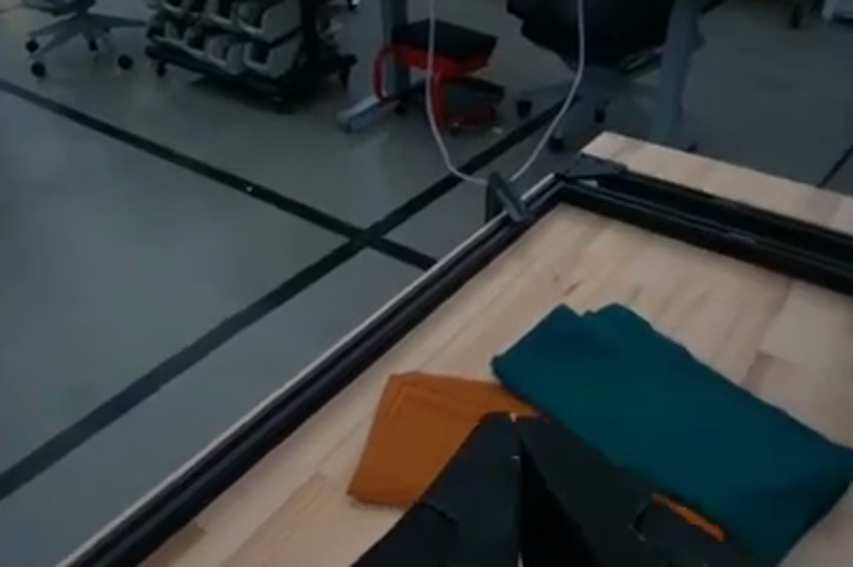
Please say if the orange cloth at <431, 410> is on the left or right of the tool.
left
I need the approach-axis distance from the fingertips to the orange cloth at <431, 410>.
approx. 35.6cm
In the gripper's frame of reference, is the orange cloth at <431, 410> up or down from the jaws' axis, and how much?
16.7cm down
